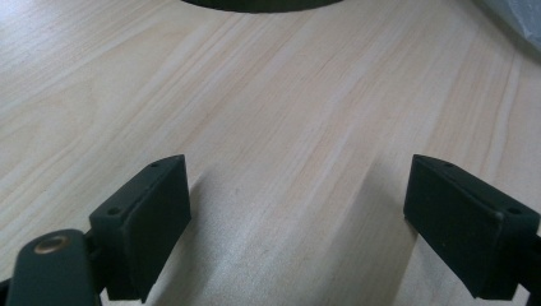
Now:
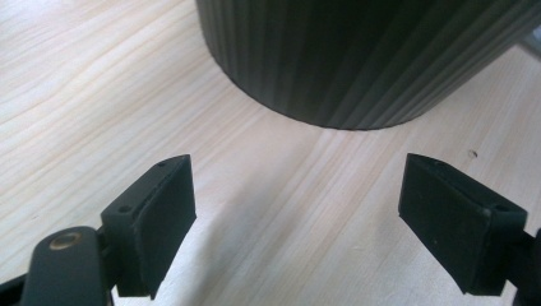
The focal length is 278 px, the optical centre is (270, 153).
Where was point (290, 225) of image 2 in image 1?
[234, 47]
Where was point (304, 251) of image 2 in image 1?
[248, 64]
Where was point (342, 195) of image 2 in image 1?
[285, 25]
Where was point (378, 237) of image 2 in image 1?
[322, 50]
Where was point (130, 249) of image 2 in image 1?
on the gripper
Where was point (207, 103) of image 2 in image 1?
out of view
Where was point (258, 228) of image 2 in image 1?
[203, 52]
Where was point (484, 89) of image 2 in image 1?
out of view
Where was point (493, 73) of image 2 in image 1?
out of view
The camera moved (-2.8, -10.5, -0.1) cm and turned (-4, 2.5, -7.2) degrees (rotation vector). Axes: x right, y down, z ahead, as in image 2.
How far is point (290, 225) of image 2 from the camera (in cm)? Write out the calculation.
Same point in image 1: (234, 47)
Lens distortion: small
Corrected for the turn = (234, 47) rotated by (4, -2.5, 7.2) degrees = (236, 19)
Disparity in y = 19 − 225 = -206 px
Pixels from centre = 19 − 153 = -134 px
Depth = (focal length × move down − pixels from centre × move ahead) ÷ disparity = (278 × (-10.5) − (-134) × (-0.1)) ÷ (-206) = (-2919 − 13.4) ÷ (-206) = -2932.4 ÷ (-206) = 14.2 cm
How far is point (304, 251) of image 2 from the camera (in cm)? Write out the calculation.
Same point in image 1: (248, 64)
Lens distortion: small
Corrected for the turn = (248, 64) rotated by (4, -2.5, 7.2) degrees = (248, 39)
Disparity in y = 39 − 251 = -212 px
Pixels from centre = 39 − 153 = -114 px
Depth = (focal length × move down − pixels from centre × move ahead) ÷ disparity = (278 × (-10.5) − (-114) × (-0.1)) ÷ (-212) = (-2919 − 11.4) ÷ (-212) = -2930.4 ÷ (-212) = 13.8 cm
